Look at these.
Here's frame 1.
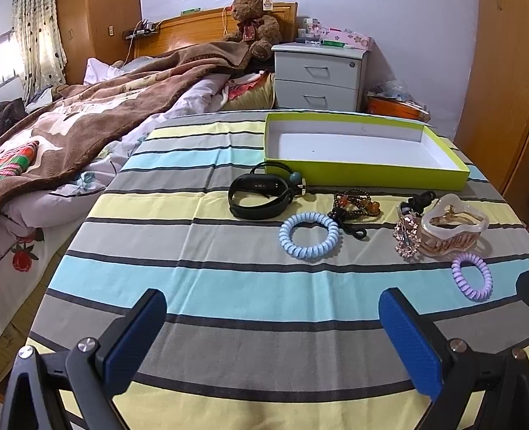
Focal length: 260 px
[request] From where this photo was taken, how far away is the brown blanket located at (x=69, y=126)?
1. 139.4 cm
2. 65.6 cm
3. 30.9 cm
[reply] 2.
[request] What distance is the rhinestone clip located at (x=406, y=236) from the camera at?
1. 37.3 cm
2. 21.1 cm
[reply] 2.
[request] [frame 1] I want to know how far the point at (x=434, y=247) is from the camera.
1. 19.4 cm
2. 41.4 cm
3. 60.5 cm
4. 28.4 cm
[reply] 1.
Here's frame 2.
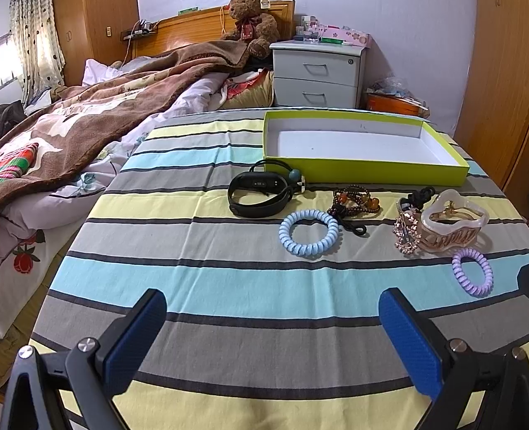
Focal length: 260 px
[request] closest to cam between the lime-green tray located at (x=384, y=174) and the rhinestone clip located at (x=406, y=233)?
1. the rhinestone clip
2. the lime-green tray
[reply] 1.
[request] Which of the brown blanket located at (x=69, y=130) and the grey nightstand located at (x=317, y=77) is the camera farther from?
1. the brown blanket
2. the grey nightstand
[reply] 2.
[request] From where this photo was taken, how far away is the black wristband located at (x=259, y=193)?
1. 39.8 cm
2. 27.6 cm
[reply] 2.
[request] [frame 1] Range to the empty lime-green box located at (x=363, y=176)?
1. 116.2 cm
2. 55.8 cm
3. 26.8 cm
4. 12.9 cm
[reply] 3.
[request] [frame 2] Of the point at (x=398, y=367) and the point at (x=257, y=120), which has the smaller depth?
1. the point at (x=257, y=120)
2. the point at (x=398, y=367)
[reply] 2.
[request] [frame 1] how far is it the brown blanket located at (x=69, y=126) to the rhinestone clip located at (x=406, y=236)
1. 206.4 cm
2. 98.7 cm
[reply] 2.
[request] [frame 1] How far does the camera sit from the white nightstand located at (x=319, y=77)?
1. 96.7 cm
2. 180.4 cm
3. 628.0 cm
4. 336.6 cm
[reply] 1.
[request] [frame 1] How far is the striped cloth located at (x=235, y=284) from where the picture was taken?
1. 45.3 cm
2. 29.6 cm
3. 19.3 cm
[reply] 3.
